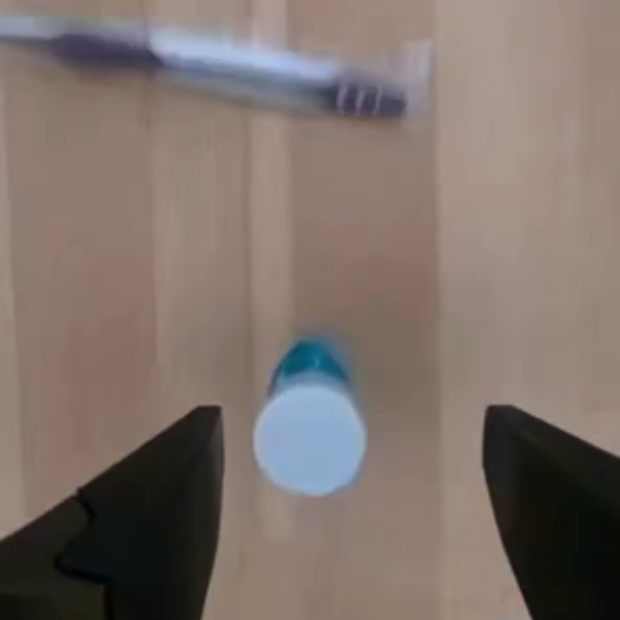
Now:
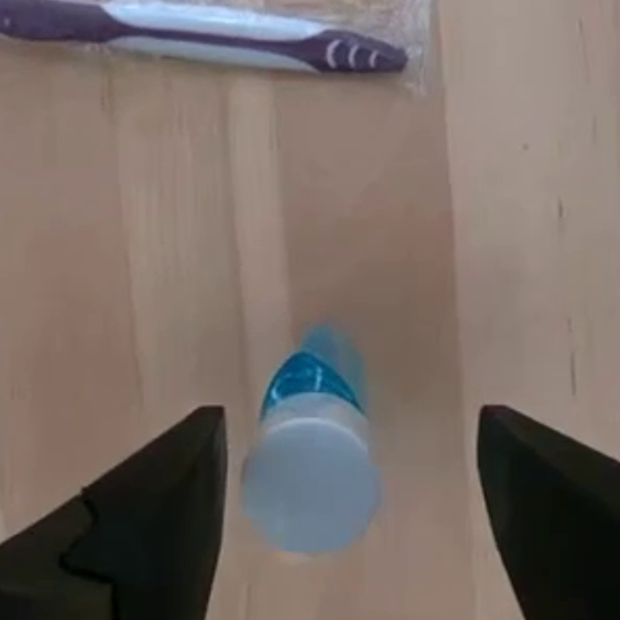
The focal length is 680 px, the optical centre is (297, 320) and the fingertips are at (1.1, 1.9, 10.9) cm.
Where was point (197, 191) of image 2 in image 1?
[218, 206]
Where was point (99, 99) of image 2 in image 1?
[137, 123]
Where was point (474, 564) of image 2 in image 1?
[444, 543]
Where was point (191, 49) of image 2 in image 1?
[220, 85]
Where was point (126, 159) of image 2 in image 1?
[157, 176]
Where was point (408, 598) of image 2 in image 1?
[383, 572]
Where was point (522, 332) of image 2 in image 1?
[495, 343]
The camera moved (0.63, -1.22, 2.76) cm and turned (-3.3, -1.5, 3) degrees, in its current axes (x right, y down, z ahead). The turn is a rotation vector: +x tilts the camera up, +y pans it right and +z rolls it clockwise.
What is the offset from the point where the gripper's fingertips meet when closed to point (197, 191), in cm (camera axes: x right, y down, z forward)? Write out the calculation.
Match in image 1: (218, 206)
Lens distortion: small
Without the rotation = (218, 206) rotated by (3.3, 1.5, -3) degrees = (228, 170)
Parallax in x = 228 − 197 = 31 px
Pixels from centre = 228 − 297 = -69 px
Depth = (focal length × move right − pixels from centre × move ahead) ÷ parallax = (680 × 0.63 − (-69) × 2.76) ÷ 31 = (428.4 − (-190.44)) ÷ 31 = 618.84 ÷ 31 = 20.0 cm
Right of the camera = (x − centre x) × depth ÷ focal length = (197 − 297) × 20.0 ÷ 680 = -2.9 cm
Down from the camera = (y − centre y) × depth ÷ focal length = (191 − 320) × 20.0 ÷ 680 = -3.8 cm
Offset = (right, down, depth) − fingertips = (-2.9, -3.8, 20.0) − (1.1, 1.9, 10.9) = (-4.0, -5.7, 9.1) cm
Between the fingers? no
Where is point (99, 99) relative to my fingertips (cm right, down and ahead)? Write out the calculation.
Match in image 1: (137, 123)
Lens distortion: small
Without the rotation = (137, 123) rotated by (3.3, 1.5, -3) degrees = (142, 90)
Parallax in x = 142 − 99 = 43 px
Pixels from centre = 142 − 297 = -155 px
Depth = (focal length × move right − pixels from centre × move ahead) ÷ parallax = (680 × 0.63 − (-155) × 2.76) ÷ 43 = (428.4 − (-427.8)) ÷ 43 = 856.2 ÷ 43 = 19.9 cm
Right of the camera = (x − centre x) × depth ÷ focal length = (99 − 297) × 19.9 ÷ 680 = -5.8 cm
Down from the camera = (y − centre y) × depth ÷ focal length = (99 − 320) × 19.9 ÷ 680 = -6.5 cm
Offset = (right, down, depth) − fingertips = (-5.8, -6.5, 19.9) − (1.1, 1.9, 10.9) = (-6.9, -8.4, 9.0) cm
Between the fingers? no
